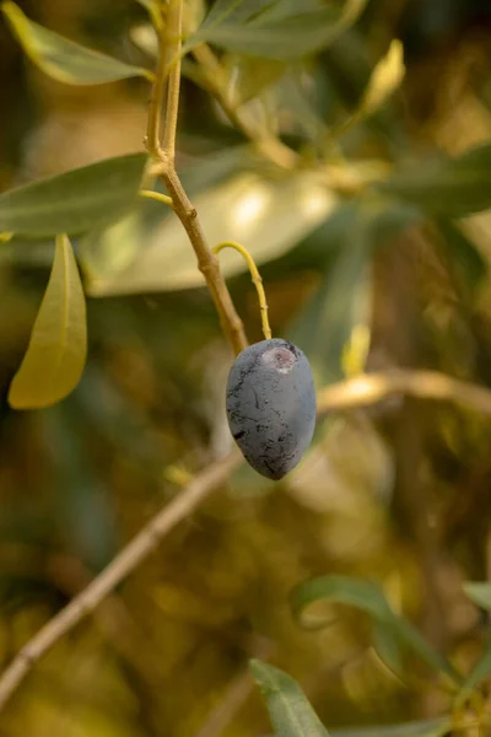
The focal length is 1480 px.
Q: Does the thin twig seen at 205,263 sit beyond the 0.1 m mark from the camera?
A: yes
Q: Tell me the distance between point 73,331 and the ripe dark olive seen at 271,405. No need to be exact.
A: 0.03 m
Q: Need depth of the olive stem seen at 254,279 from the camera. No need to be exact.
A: 0.20 m
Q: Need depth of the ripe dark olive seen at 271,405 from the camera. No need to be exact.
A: 0.19 m
